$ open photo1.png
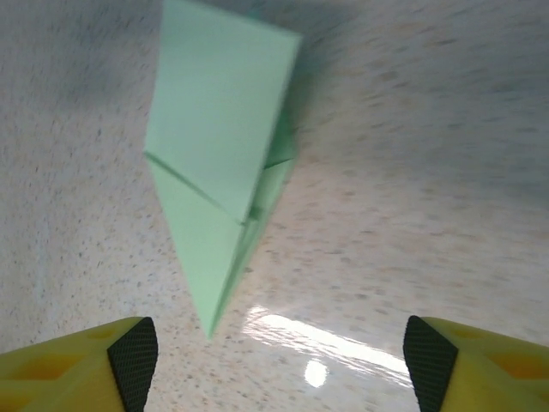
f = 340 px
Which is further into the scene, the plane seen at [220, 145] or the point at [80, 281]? the point at [80, 281]
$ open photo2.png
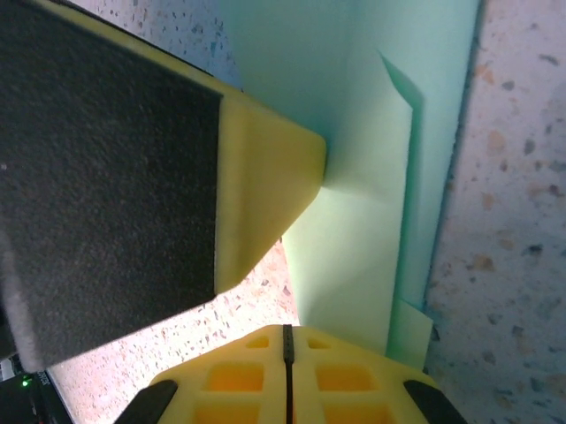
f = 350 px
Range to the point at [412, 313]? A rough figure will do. 0.08 meters
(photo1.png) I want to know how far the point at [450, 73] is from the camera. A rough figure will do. 0.15 meters
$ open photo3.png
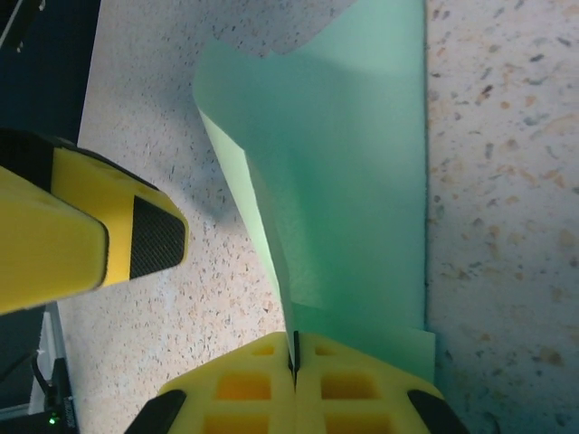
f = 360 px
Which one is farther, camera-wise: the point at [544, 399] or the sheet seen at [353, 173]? the sheet seen at [353, 173]
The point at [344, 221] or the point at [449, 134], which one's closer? the point at [449, 134]
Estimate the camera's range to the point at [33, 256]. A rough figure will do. 0.07 meters
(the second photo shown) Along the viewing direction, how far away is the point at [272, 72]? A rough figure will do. 0.09 meters
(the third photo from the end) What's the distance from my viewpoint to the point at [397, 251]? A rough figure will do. 0.17 meters
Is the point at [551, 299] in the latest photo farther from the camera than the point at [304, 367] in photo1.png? no
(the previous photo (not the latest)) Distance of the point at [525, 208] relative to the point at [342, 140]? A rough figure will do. 0.04 meters
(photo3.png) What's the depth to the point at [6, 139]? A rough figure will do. 0.13 meters
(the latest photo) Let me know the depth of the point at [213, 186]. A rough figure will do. 0.18 meters
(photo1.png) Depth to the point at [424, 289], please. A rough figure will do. 0.16 meters
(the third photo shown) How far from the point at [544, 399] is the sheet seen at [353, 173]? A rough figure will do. 0.07 meters
